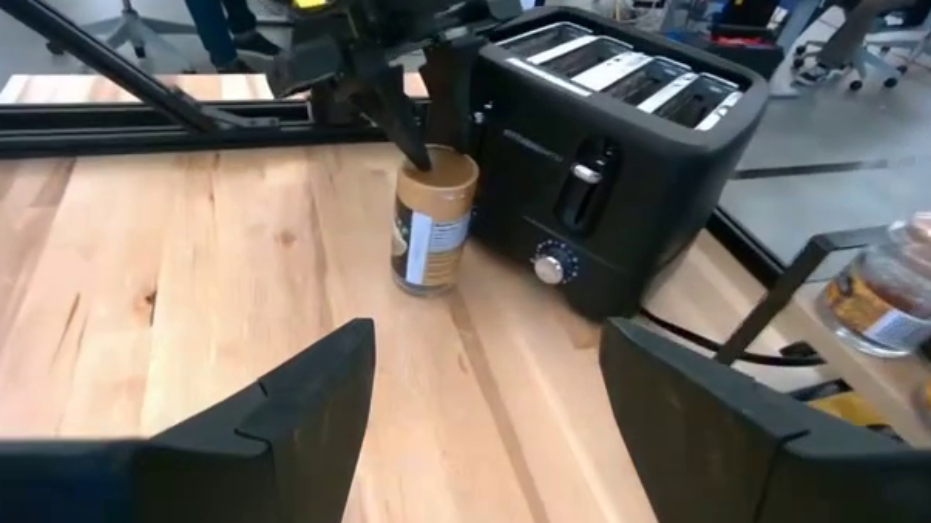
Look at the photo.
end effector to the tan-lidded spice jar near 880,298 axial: 0.100 m
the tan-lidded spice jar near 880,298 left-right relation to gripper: right
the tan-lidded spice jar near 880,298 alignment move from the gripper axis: right by 0.180 m; down by 0.037 m
